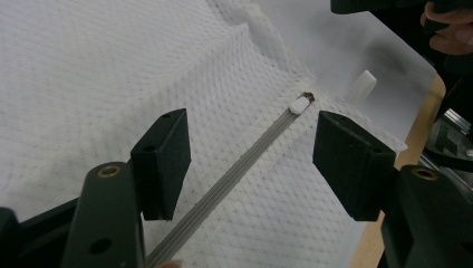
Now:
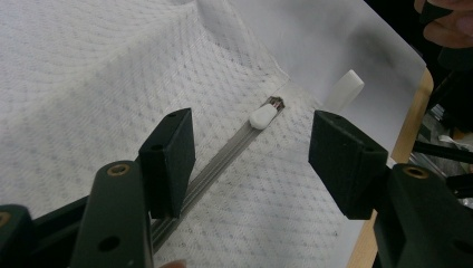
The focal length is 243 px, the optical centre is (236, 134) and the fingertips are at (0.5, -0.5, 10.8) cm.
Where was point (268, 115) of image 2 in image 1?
[303, 104]
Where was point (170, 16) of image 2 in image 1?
[228, 33]
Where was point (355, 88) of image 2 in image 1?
[369, 84]
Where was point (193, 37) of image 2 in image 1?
[245, 48]
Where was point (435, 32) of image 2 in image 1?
[439, 43]
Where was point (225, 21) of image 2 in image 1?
[269, 37]
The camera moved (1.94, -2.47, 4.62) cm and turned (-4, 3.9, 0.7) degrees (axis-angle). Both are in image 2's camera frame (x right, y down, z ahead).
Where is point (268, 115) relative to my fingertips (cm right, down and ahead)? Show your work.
Match in image 1: (303, 104)
Lens distortion: small
With the camera's turn undone = (303, 104) rotated by (4, -3.9, -0.7) degrees = (286, 87)
Disparity in y = 87 - 115 = -28 px
Pixels from centre = 87 - 134 = -47 px
Depth = (focal length * move down - pixels from centre * move ahead) / disparity = (243 * (-2.47) - (-47) * 4.62) / (-28) = (-600.21 - (-217.14)) / (-28) = -383.07 / (-28) = 13.7 cm
Right of the camera = (x - centre x) * depth / focal length = (268 - 236) * 13.7 / 243 = 1.8 cm
Down from the camera = (y - centre y) * depth / focal length = (115 - 134) * 13.7 / 243 = -1.1 cm
Offset = (right, down, depth) - fingertips = (1.8, -1.1, 13.7) - (0.5, -0.5, 10.8) = (1.3, -0.6, 2.9) cm
Is that point where the fingertips would close? no
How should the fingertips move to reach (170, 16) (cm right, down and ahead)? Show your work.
Match in image 1: (228, 33)
Lens distortion: small
With the camera's turn undone = (228, 33) rotated by (4, -3.9, -0.7) degrees = (209, 12)
Disparity in x = 209 - 170 = 39 px
Pixels from centre = 209 - 236 = -27 px
Depth = (focal length * move right - pixels from centre * move ahead) / disparity = (243 * 1.94 - (-27) * 4.62) / 39 = (471.42 - (-124.74)) / 39 = 596.16 / 39 = 15.3 cm
Right of the camera = (x - centre x) * depth / focal length = (170 - 236) * 15.3 / 243 = -4.2 cm
Down from the camera = (y - centre y) * depth / focal length = (16 - 134) * 15.3 / 243 = -7.4 cm
Offset = (right, down, depth) - fingertips = (-4.2, -7.4, 15.3) - (0.5, -0.5, 10.8) = (-4.7, -6.9, 4.5) cm
Is that point where the fingertips would close? no
